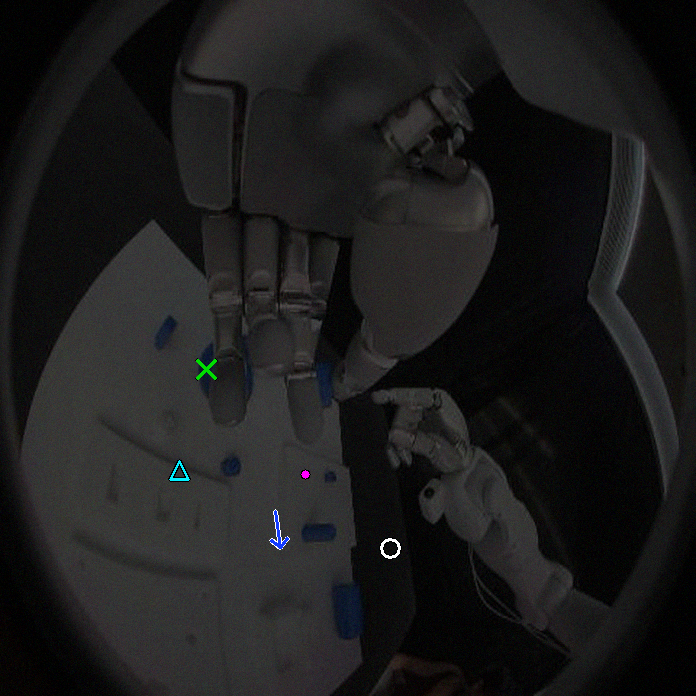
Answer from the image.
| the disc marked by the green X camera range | 15.0 cm |
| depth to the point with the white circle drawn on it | 34.7 cm |
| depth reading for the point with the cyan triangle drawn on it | 10.0 cm |
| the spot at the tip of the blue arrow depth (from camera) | 14.8 cm |
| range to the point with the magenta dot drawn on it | 21.1 cm |
